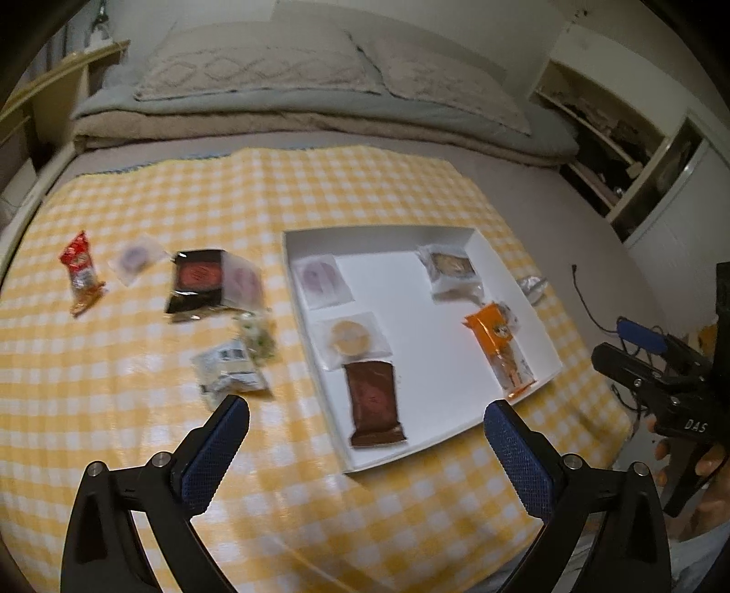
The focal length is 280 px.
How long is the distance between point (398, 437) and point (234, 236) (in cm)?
32.0

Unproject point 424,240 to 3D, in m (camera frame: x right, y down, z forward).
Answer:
(0.089, -0.110, 0.408)

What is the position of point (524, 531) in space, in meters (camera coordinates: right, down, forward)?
(0.190, 0.258, 0.219)

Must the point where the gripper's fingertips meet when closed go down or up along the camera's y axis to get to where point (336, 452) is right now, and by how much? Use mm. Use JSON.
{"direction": "down", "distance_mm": 93}

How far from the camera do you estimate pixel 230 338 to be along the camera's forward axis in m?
0.273

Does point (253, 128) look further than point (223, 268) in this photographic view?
Yes

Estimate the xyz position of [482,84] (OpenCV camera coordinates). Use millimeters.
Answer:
(456, -882, 746)

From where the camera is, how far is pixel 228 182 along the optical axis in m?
0.402

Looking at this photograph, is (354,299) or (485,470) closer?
(485,470)

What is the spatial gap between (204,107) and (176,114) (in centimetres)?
7.3

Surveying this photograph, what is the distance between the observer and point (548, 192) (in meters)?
0.815

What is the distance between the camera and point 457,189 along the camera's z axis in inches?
22.43

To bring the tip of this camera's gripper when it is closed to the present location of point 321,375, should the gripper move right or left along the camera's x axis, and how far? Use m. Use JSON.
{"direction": "left", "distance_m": 0.043}

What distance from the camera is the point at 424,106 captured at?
0.673 m

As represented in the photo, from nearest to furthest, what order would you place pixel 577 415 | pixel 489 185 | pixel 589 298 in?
pixel 577 415 → pixel 589 298 → pixel 489 185

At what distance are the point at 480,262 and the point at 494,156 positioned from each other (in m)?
0.692

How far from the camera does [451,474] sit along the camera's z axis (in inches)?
9.72

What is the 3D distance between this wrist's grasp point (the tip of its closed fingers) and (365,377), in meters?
0.153

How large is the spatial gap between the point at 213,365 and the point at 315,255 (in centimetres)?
18.5

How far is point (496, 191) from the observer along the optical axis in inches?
26.40

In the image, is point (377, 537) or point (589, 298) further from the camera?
point (589, 298)

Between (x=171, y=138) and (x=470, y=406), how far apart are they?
81.5cm

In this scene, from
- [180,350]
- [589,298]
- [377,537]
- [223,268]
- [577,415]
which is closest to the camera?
[377,537]

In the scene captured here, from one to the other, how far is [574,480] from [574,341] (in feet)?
1.590

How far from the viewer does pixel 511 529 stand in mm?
220

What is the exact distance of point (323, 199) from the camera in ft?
1.406

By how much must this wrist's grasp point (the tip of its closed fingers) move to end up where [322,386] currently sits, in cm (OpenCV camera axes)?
(-4.1, 3.7, 14.3)
